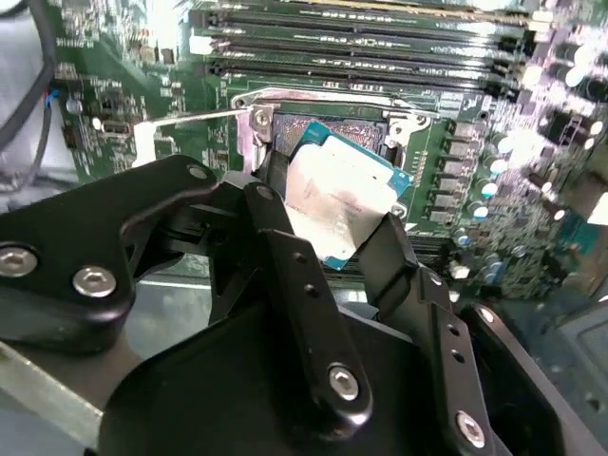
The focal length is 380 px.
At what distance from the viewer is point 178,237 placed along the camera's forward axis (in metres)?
0.101

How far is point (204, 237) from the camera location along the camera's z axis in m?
0.103

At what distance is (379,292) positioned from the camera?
13.1 centimetres

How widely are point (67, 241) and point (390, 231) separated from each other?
0.107 metres

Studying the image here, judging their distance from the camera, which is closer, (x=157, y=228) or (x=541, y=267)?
(x=157, y=228)

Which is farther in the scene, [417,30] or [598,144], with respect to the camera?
[598,144]

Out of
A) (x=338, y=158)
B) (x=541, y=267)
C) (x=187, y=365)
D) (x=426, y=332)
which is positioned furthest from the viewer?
(x=541, y=267)

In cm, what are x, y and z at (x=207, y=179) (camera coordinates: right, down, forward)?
(-2.6, -1.3, 10.4)

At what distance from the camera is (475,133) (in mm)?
199

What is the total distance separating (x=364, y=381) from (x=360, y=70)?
157 mm

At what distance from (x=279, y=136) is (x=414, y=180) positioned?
8.1 cm

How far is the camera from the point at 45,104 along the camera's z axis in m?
0.173

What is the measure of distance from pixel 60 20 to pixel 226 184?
0.139m

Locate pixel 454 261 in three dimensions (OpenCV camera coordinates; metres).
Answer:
(0.093, 0.023, 0.230)

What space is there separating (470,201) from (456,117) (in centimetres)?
5.4

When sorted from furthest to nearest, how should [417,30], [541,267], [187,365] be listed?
[541,267]
[417,30]
[187,365]

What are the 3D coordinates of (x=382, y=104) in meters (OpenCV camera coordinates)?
(0.041, -0.061, 0.191)

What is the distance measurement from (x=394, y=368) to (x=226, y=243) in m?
0.055

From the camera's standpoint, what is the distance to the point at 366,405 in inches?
2.37

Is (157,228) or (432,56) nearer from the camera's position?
(157,228)

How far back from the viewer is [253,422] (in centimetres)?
5.6

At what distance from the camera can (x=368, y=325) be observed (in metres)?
0.088

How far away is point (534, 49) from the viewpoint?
0.162m
